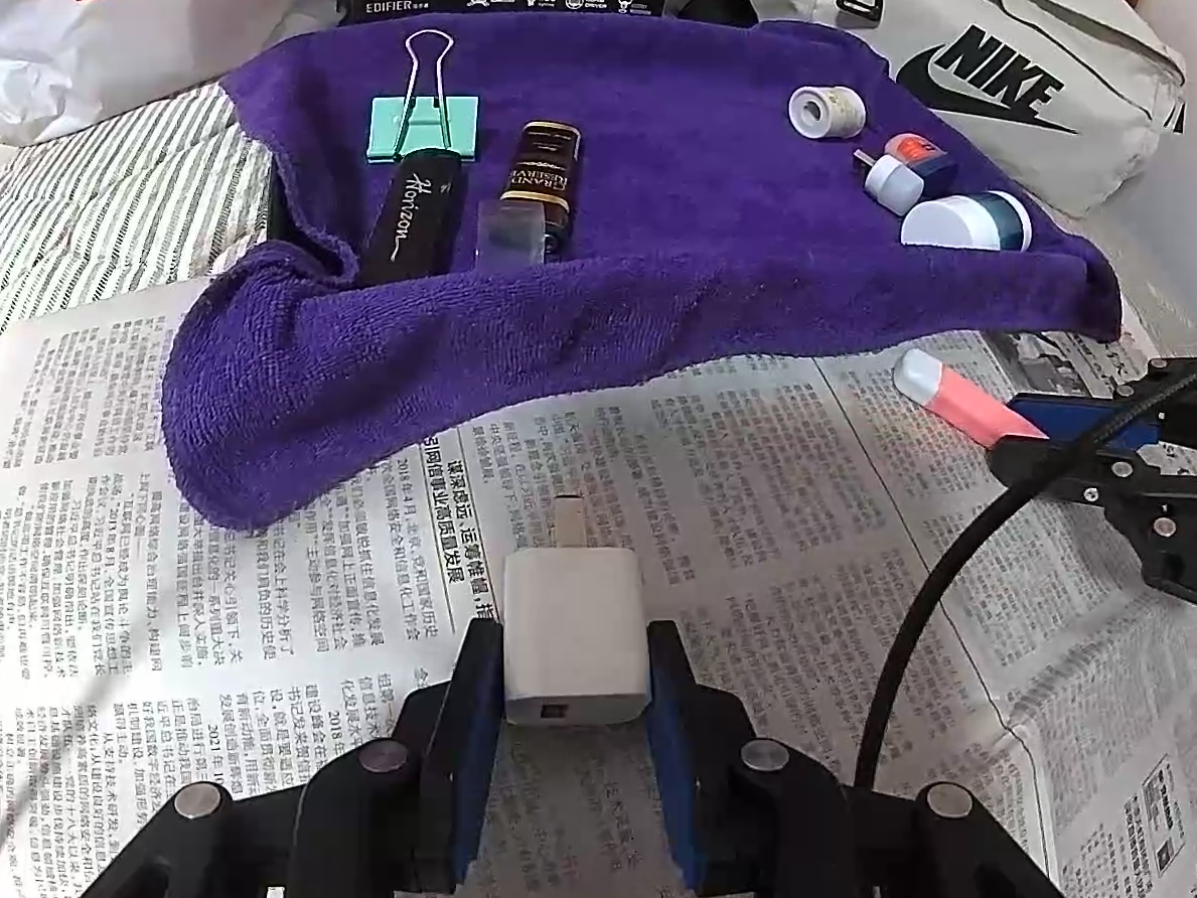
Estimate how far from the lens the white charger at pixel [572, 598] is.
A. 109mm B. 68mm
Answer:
A
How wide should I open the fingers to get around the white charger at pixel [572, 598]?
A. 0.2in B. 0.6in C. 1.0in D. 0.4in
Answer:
C
